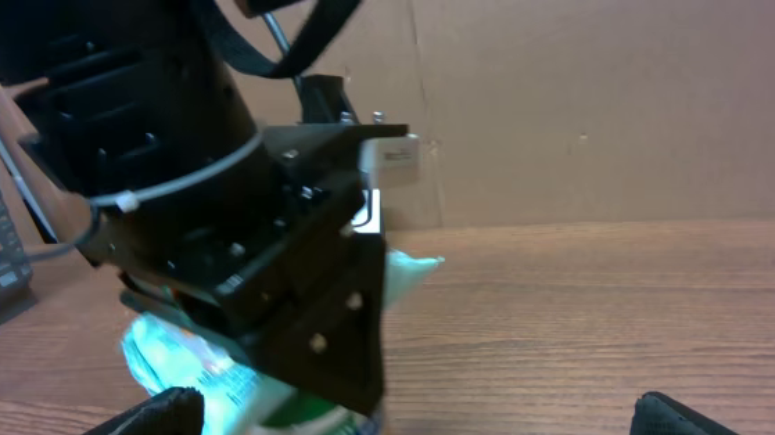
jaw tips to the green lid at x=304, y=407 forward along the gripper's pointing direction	6.7 centimetres
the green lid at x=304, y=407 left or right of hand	Left
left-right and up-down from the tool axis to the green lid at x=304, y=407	Left by 4.7 centimetres; down by 6.4 centimetres
